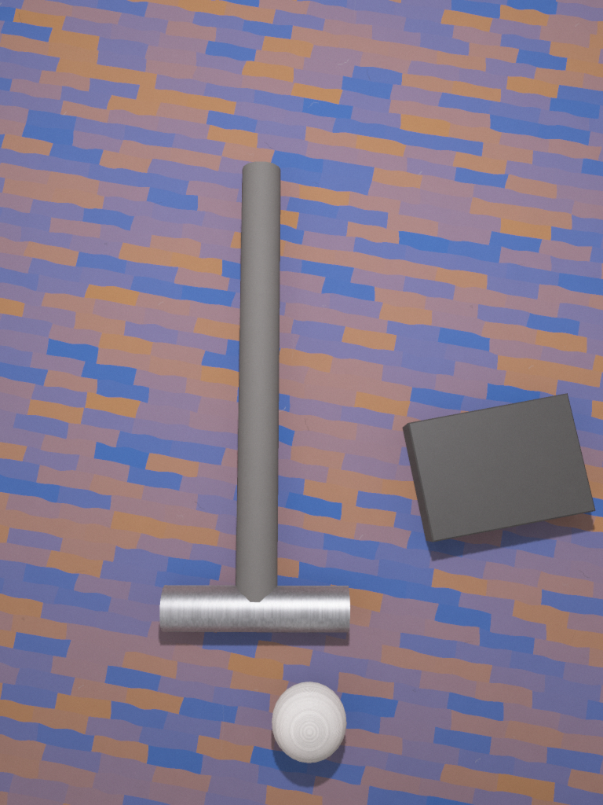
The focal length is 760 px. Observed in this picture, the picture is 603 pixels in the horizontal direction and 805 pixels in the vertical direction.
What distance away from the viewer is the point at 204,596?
444 millimetres

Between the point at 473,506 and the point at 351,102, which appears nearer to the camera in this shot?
the point at 473,506

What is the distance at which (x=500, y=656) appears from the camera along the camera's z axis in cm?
46.2

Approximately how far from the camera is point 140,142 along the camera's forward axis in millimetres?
508

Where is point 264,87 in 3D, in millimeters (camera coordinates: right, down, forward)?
(-25, -213, 514)

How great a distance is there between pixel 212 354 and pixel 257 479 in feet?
0.297

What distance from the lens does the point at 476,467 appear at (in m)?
0.451

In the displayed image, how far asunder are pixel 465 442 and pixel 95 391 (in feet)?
0.766

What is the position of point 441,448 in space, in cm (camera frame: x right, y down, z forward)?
(8.3, 2.7, 45.3)

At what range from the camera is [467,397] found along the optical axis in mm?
484

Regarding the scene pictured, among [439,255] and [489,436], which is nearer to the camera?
[489,436]

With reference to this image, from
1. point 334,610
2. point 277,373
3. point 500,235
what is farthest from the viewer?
point 500,235

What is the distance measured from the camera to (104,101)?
1.682ft

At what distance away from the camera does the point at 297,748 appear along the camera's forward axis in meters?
0.417

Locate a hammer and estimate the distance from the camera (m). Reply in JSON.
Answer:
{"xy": [257, 456], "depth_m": 0.453}

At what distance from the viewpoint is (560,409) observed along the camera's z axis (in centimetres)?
45.6

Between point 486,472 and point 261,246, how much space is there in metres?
0.194

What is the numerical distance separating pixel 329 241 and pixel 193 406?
139 mm
